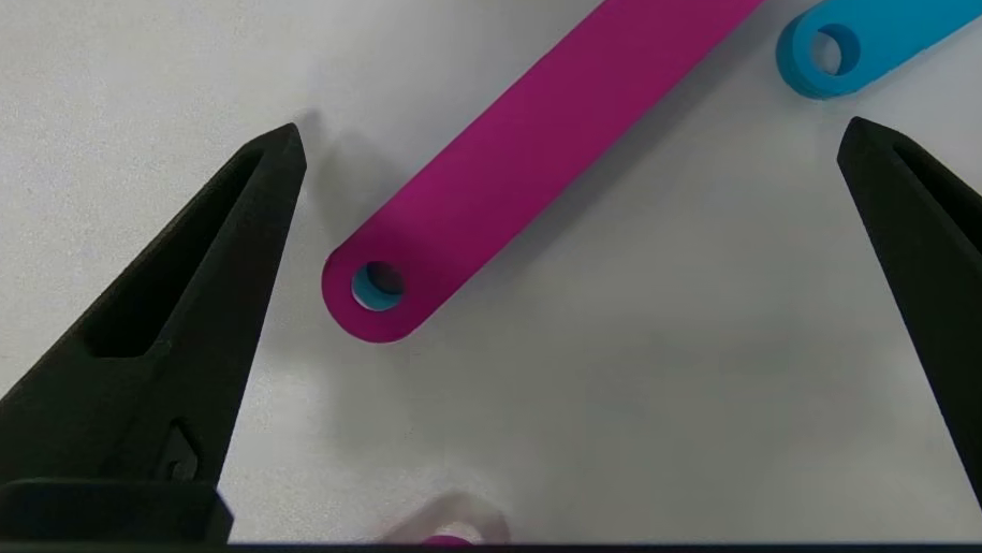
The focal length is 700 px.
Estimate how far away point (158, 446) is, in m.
0.075
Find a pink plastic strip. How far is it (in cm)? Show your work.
Position in the image: (548, 127)
Edge pixels: (567, 35), (641, 114)
Size in the image = sqrt((641 - 567)^2 + (114 - 35)^2) = 108 px
Real size: about 2.0 cm
Depth = focal length * real size / size in the image = 700 * 2.0 / 108 = 13.0 cm
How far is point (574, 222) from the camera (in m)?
0.140
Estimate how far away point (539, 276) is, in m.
0.139
